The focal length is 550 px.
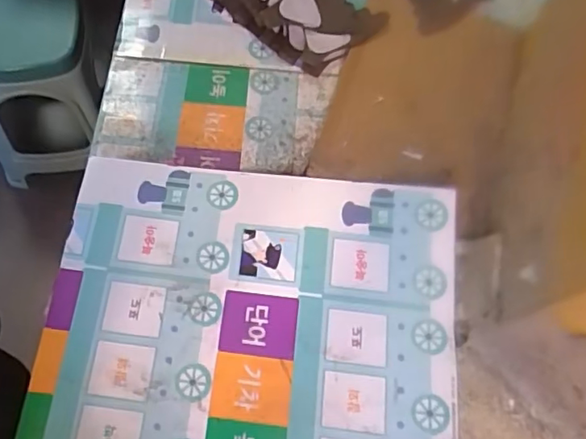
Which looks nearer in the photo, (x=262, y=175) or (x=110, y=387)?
(x=110, y=387)

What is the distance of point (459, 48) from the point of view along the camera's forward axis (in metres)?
0.798

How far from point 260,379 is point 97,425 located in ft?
0.594

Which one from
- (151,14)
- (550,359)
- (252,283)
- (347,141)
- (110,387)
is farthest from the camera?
(151,14)

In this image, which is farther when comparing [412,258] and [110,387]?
[412,258]

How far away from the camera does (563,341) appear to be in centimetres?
49.6

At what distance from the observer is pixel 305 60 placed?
2.564ft

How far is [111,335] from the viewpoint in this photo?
0.600 meters

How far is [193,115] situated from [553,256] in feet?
1.498

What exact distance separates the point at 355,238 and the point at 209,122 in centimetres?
24.8

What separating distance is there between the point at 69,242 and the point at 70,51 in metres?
0.691

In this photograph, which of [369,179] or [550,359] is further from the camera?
[369,179]

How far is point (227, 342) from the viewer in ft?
2.005

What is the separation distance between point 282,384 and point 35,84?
3.032 ft

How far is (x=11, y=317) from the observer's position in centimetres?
151.9

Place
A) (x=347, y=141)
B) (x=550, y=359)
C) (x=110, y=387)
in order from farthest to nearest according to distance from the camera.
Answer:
(x=347, y=141), (x=110, y=387), (x=550, y=359)

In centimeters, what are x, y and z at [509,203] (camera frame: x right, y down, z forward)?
(24.5, -1.8, 66.4)

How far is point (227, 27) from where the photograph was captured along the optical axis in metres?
0.804

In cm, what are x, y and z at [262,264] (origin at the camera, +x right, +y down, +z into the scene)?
(-3.9, 5.4, 65.2)

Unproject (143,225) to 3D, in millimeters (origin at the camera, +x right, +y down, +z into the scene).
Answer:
(-187, 7, 662)

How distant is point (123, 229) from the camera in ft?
2.154

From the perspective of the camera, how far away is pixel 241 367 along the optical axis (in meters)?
0.601

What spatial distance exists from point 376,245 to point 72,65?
33.04 inches
